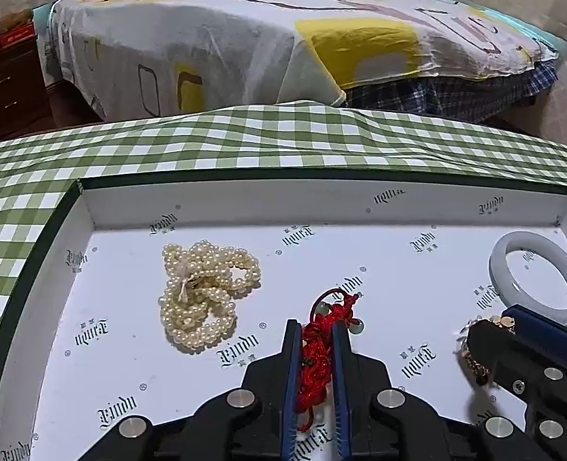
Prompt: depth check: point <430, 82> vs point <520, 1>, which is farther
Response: point <520, 1>

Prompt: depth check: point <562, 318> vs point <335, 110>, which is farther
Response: point <335, 110>

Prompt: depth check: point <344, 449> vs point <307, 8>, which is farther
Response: point <307, 8>

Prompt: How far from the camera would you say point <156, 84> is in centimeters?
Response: 58.1 centimeters

